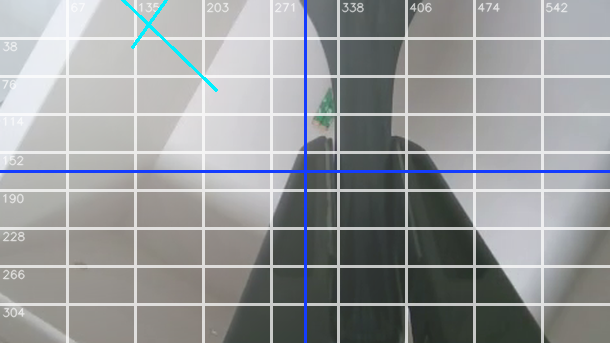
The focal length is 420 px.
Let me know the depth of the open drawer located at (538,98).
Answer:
0.322 metres
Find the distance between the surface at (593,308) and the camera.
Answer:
0.274 metres
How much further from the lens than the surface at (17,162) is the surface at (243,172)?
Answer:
0.134 metres
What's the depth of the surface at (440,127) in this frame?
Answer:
0.330 metres
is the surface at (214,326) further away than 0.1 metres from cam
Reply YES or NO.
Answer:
YES
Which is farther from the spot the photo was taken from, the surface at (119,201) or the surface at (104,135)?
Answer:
the surface at (119,201)
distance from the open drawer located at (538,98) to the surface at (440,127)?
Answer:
0.081 metres
